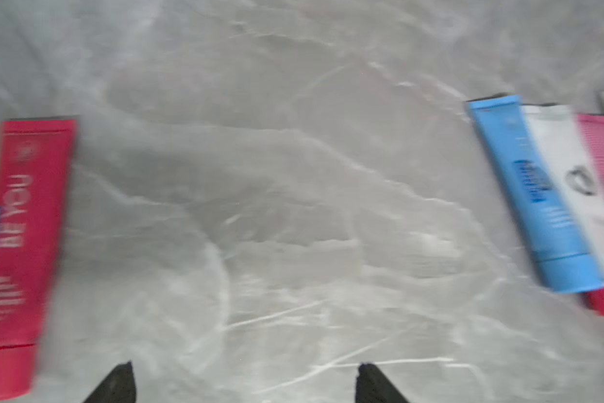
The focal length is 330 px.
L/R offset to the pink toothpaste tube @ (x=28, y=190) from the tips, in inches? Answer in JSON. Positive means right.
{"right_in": -5.2}
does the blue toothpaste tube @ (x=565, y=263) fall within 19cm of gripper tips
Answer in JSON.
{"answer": false}
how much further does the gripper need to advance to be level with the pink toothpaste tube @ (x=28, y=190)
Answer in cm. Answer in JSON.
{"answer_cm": 10.9}
